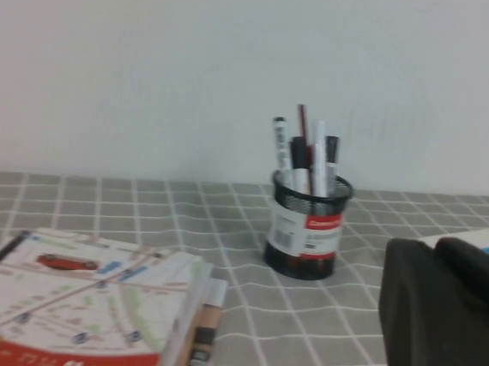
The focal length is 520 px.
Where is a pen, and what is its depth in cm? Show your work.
Position in the image: (280, 123)
Edge pixels: (279, 118), (288, 187)
Apparent size = √((288 − 279)² + (187 − 118)²) = 70 px
Physical size ≈ 7.8 cm
Depth = focal length × physical size / apparent size = 520 × 7.8 / 70 = 57.9 cm
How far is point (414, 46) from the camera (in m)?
0.759
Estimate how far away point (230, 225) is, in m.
0.655
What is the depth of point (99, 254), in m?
0.497
